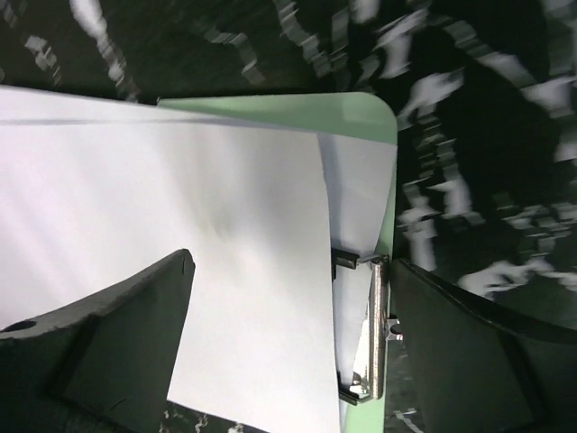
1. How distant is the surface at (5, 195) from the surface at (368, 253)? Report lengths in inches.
8.5 inches
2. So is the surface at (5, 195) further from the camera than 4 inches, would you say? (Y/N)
Y
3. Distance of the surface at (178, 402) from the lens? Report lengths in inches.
10.4 inches
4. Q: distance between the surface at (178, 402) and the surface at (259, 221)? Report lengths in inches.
7.3 inches
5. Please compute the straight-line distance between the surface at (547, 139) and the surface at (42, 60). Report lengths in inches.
8.0 inches
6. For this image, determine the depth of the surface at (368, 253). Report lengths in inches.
5.9 inches
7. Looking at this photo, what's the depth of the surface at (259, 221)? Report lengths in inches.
6.3 inches
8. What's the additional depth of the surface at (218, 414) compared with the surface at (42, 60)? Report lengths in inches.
3.7 inches
